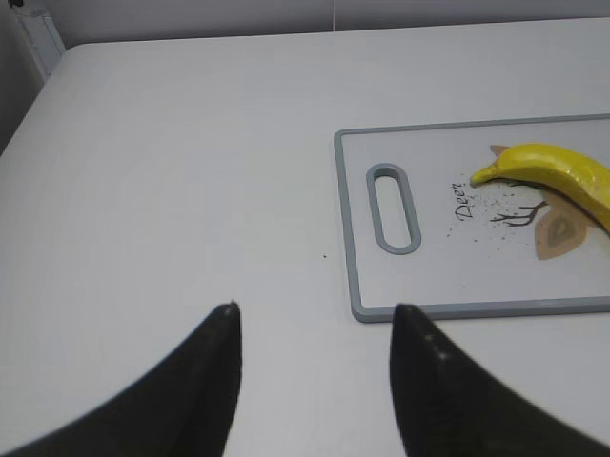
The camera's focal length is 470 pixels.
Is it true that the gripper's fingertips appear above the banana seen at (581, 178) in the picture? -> no
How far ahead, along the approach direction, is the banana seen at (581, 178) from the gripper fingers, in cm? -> approx. 29.7 cm
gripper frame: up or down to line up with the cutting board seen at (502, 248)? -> down
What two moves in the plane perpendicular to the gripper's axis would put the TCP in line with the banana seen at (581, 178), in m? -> right by 0.235 m / down by 0.042 m
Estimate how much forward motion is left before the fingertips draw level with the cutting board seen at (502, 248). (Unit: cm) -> approx. 26.8 cm
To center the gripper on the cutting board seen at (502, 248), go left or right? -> right
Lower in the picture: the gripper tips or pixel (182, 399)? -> pixel (182, 399)
